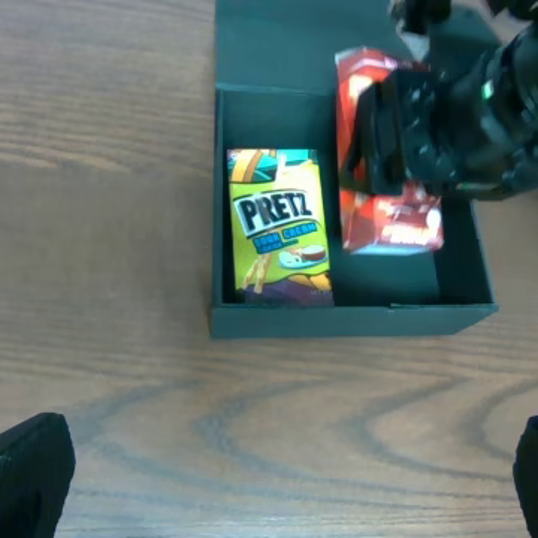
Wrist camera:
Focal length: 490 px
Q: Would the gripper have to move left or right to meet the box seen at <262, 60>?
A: left
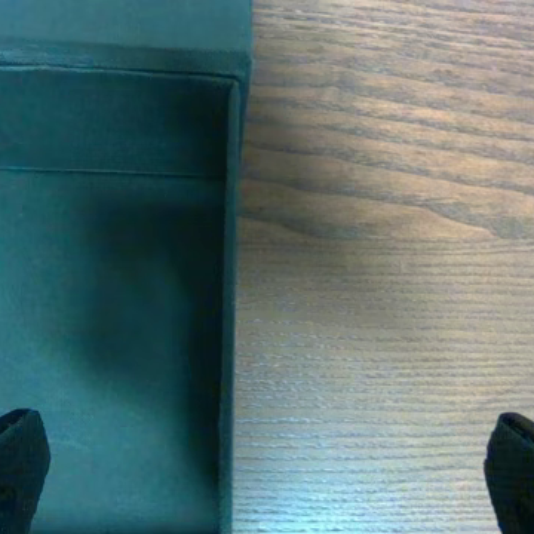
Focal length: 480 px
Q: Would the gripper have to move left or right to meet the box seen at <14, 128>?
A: left
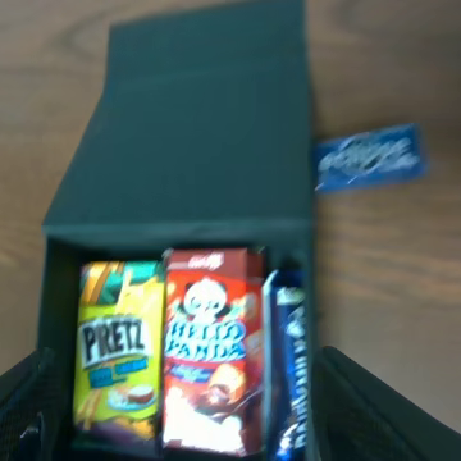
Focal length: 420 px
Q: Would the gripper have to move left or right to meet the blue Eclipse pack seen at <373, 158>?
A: right
